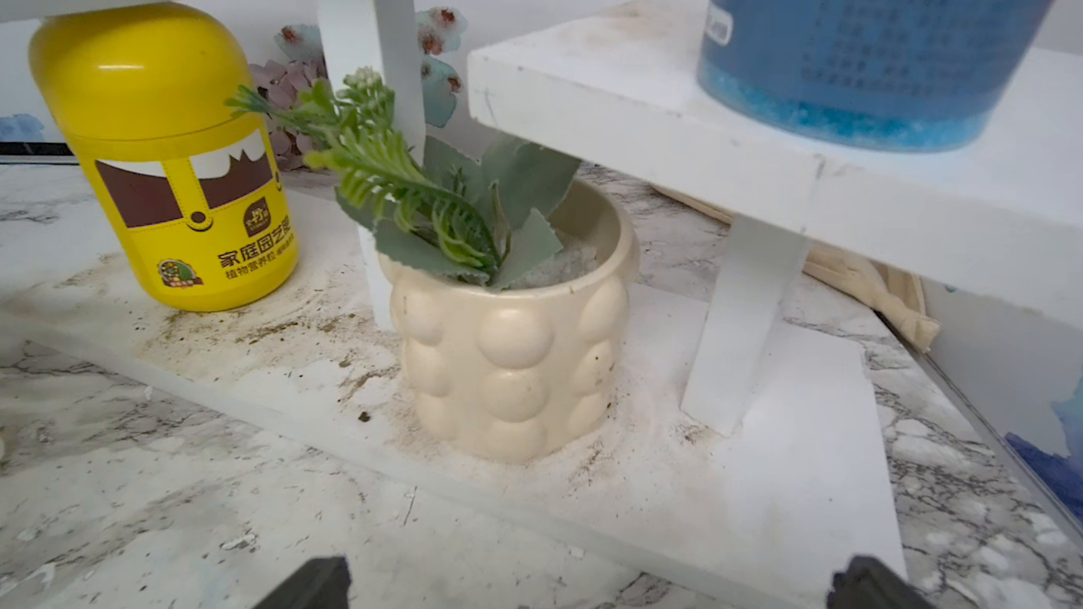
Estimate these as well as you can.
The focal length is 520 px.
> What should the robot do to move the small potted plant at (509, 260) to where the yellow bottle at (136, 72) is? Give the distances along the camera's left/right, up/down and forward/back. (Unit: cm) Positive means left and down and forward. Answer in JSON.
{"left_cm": 14.0, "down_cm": -6.6, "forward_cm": 2.6}
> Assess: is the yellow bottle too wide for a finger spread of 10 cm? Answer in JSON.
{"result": false}
